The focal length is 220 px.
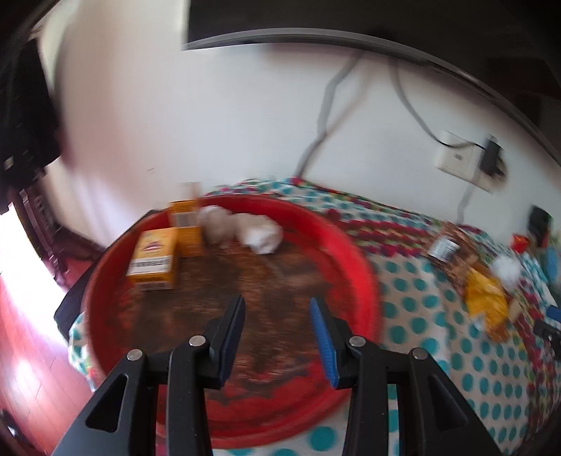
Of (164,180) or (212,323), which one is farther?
(164,180)

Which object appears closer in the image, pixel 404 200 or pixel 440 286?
pixel 440 286

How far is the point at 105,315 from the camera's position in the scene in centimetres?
17.9

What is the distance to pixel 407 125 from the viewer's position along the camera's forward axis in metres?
0.319

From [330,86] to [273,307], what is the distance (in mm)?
394

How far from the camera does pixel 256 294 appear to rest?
0.786ft

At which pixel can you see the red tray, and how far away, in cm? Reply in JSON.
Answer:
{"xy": [357, 280], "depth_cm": 24.1}

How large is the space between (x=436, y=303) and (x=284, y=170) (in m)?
0.395

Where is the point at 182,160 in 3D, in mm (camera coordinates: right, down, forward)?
(-255, -222, 513)

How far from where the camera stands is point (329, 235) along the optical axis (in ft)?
0.959

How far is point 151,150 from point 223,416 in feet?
2.143

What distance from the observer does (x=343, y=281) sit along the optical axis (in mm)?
257

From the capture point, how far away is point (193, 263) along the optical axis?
26.9 cm

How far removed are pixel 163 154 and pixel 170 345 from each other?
534mm

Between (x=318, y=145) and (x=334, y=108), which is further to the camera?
(x=318, y=145)

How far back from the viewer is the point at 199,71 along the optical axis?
1.151ft

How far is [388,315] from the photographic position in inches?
8.64

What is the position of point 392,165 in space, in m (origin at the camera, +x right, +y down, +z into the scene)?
(0.240, -0.159, 0.381)
